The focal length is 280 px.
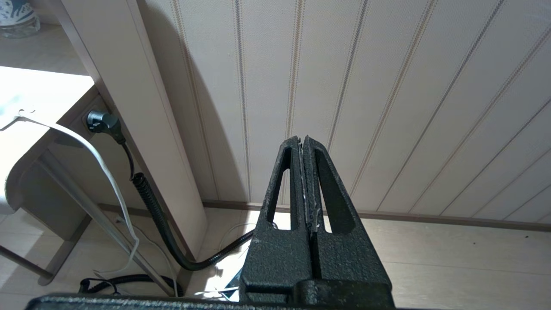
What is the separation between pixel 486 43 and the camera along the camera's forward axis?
0.534 m

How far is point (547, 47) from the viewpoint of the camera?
20.90 inches

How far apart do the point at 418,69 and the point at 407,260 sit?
0.705m

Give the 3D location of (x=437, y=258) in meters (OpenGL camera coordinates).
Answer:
(0.591, -0.372, -0.988)

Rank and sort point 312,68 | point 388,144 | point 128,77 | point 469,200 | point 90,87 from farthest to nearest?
point 469,200, point 388,144, point 312,68, point 128,77, point 90,87

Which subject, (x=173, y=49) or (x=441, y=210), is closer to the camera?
(x=173, y=49)

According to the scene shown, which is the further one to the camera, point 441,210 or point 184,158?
point 441,210

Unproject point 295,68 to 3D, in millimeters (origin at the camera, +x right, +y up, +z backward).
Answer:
(48, 200, -627)

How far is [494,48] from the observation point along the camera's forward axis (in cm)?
54.0

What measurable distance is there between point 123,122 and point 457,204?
108.0 centimetres

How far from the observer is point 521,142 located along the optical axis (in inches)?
28.69

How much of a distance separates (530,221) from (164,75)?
1.378 metres

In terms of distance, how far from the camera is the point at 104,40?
41.3 centimetres

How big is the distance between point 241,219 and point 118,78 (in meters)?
0.768

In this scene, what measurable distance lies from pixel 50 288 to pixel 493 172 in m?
1.487

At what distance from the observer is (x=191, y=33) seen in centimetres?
58.9

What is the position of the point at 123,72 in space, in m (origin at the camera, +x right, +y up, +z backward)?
(-0.259, 0.144, -0.471)

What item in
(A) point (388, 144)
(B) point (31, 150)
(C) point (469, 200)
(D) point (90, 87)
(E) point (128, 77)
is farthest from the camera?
(C) point (469, 200)

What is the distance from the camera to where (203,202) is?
1.124 meters

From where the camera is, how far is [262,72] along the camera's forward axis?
0.646m

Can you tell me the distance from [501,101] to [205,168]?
0.859 metres

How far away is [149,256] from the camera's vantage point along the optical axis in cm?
101.1
